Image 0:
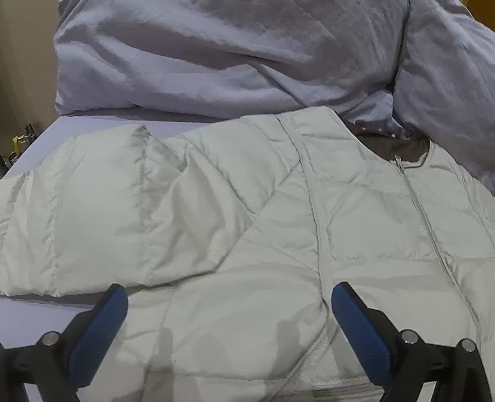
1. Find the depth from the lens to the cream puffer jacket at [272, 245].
18.6cm
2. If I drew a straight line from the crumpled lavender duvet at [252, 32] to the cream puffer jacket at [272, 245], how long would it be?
28.7cm
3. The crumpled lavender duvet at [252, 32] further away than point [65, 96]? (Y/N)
N
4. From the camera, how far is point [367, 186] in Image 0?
25.2cm
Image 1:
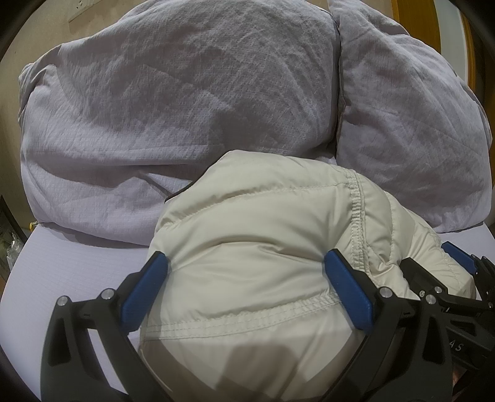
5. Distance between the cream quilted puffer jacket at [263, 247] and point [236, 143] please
12.1cm
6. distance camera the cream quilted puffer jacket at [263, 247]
9.6cm
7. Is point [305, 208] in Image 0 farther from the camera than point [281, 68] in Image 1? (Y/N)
Y
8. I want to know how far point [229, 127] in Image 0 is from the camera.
28.9cm
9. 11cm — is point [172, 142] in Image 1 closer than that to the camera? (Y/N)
N
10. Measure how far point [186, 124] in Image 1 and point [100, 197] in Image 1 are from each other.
15.0cm
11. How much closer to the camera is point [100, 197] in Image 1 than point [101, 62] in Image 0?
10.1cm
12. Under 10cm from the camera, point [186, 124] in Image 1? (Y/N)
N
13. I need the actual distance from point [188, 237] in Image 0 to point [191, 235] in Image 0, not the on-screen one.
0.3cm
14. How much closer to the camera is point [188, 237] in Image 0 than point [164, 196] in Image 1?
2.9cm
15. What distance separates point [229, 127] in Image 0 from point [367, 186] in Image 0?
17.5cm
